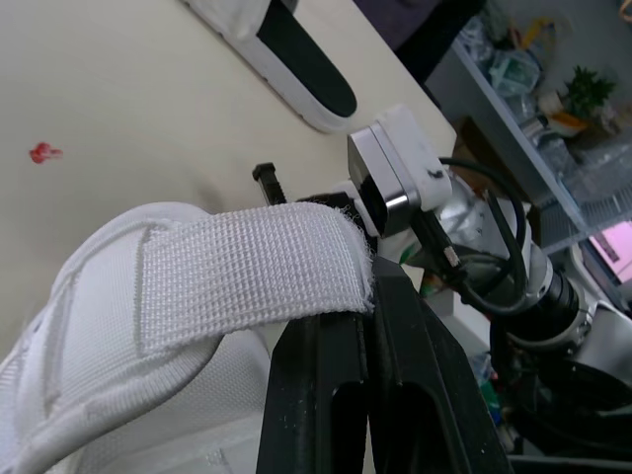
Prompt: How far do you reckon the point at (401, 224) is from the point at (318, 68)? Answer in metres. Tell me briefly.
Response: Somewhere around 0.256 metres.

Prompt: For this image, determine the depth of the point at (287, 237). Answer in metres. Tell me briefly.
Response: Around 0.067 metres.

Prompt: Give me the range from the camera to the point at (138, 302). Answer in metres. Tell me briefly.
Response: Around 0.064 metres.

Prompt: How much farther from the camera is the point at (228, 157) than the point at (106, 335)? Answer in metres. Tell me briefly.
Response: 0.206 metres more distance.

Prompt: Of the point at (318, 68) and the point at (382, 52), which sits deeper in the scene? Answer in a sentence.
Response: The point at (382, 52), it's more distant.

